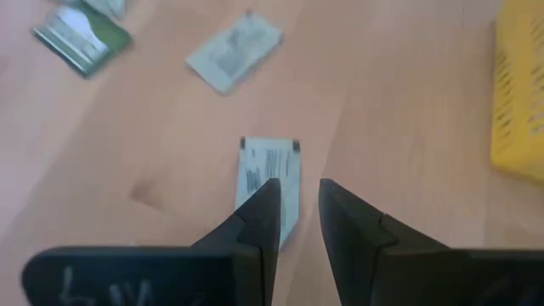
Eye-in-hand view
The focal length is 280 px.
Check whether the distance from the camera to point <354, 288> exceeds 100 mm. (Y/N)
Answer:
N
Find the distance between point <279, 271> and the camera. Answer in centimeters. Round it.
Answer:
roughly 14 cm
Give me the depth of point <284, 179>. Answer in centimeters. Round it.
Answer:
roughly 15 cm
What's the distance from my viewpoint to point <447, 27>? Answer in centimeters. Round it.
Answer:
roughly 20 cm
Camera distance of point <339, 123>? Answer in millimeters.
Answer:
roughly 164 mm
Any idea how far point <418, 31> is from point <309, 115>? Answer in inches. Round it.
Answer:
roughly 4 in
